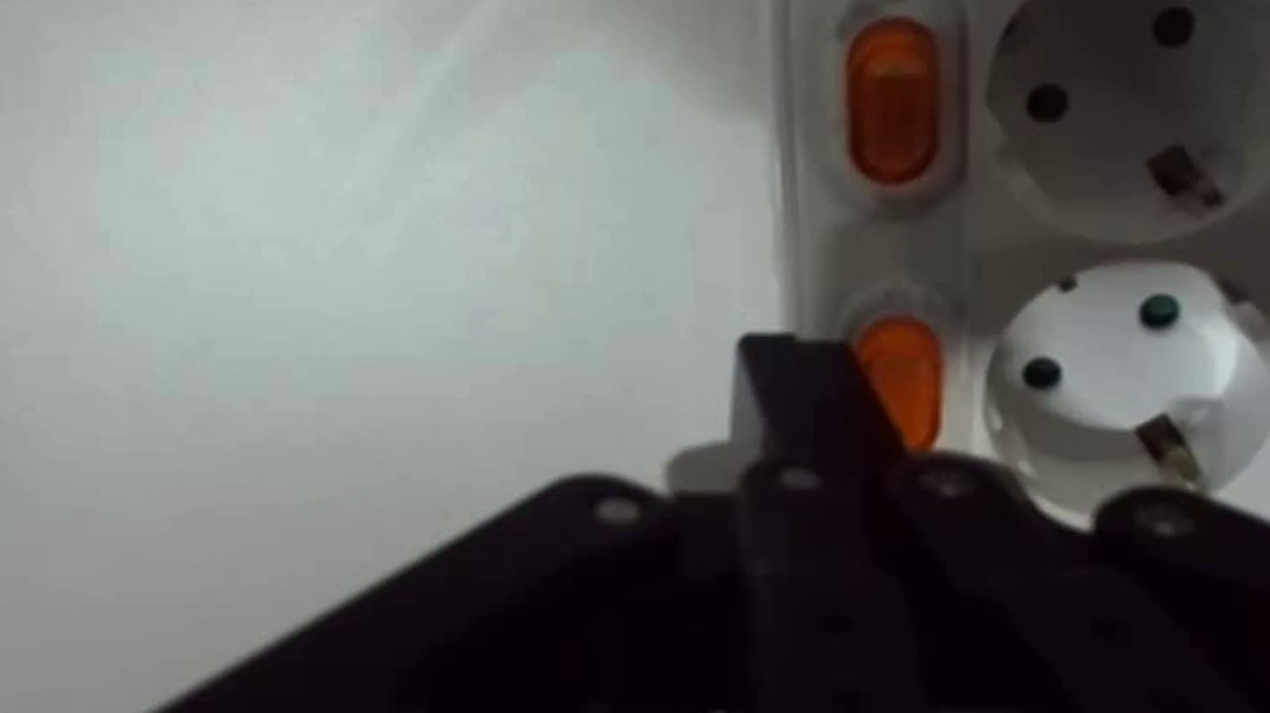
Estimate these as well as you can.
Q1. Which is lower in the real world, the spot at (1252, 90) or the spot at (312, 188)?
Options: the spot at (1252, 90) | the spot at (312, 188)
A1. the spot at (312, 188)

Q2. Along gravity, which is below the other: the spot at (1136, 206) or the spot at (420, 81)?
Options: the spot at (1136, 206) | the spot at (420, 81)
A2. the spot at (420, 81)

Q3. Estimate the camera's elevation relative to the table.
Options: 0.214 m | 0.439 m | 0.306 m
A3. 0.214 m

